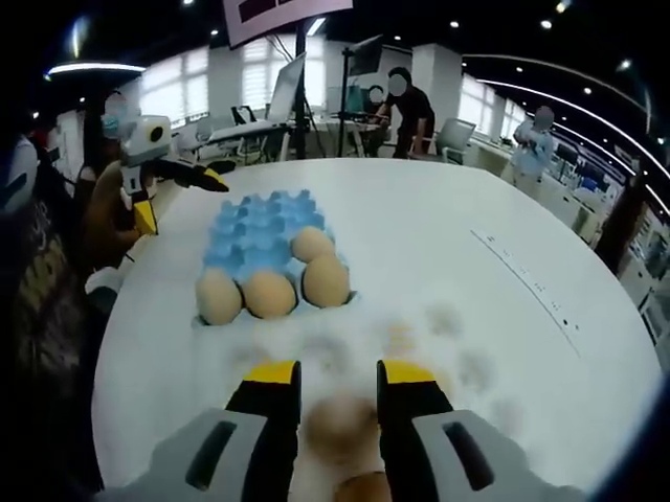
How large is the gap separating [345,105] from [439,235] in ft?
5.634

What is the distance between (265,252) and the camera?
221mm

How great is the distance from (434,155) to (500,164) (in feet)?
3.388

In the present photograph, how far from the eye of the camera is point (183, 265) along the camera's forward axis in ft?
0.782

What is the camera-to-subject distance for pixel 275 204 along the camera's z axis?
29.5 cm

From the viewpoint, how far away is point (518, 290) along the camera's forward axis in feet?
0.759

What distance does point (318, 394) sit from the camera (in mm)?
123

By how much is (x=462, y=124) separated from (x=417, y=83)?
7.525 feet

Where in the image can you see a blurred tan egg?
(337, 420)

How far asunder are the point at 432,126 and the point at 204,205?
244.3 centimetres

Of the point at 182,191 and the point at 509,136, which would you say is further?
the point at 509,136

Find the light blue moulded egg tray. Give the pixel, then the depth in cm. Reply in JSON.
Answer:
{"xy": [257, 225], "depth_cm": 25.3}

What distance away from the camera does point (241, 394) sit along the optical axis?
6.7 cm

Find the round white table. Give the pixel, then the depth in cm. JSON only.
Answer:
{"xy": [503, 241], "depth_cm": 32.8}

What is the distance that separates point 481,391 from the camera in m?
0.135

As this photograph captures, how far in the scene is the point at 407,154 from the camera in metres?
2.095

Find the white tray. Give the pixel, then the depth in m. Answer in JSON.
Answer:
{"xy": [440, 345], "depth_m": 0.175}

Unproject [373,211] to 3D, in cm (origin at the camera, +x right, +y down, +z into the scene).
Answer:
(5.8, -7.8, 36.5)

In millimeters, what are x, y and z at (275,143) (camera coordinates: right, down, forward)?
(-632, -1154, 1956)

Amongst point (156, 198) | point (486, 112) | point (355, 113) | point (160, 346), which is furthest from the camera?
point (486, 112)
